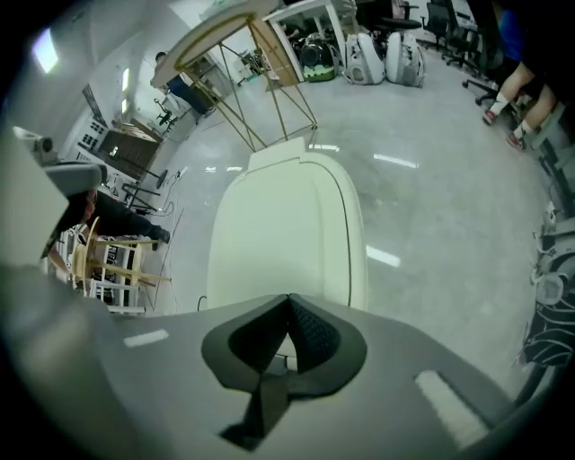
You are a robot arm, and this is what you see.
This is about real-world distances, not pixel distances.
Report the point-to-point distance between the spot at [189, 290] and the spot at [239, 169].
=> 93.3 cm.
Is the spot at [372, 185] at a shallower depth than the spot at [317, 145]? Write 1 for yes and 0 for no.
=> 1
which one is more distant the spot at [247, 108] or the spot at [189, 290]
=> The spot at [247, 108].
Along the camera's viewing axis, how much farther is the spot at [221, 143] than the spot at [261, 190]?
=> 96.4 cm.
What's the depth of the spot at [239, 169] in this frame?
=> 87.3 cm.
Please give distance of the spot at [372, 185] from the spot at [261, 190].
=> 50.5 cm.
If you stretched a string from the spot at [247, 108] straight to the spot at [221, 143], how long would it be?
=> 56.8 cm.
